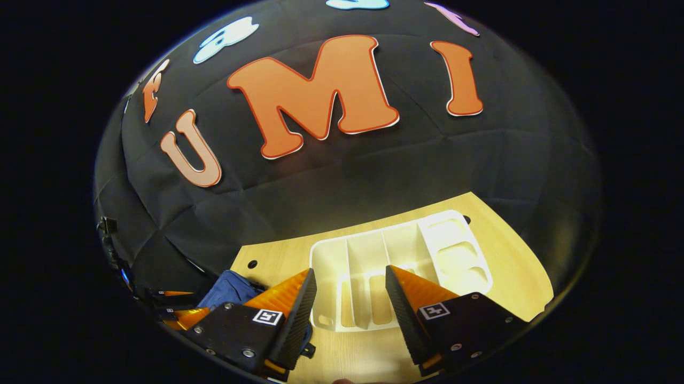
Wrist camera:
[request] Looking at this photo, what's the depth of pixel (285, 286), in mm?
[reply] 107 millimeters
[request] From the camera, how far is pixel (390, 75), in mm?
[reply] 281 millimeters
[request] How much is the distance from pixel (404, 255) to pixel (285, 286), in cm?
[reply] 36.4 centimeters
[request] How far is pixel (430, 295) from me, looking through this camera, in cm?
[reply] 8.2 centimeters
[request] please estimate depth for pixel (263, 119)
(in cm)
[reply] 34.2 centimeters
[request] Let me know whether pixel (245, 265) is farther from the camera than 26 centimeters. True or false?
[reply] True
